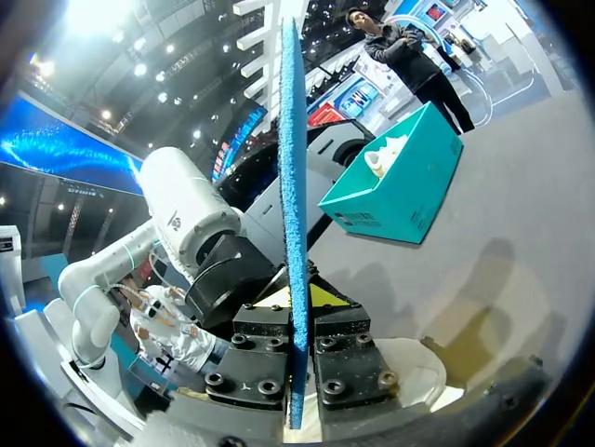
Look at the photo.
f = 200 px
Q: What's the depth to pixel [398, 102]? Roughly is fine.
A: about 476 centimeters
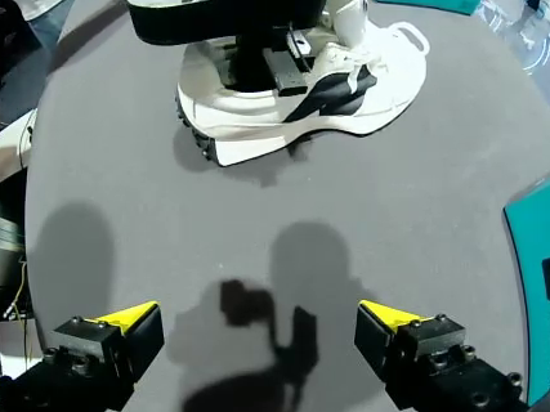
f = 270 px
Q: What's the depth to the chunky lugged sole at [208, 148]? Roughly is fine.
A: about 27 centimeters
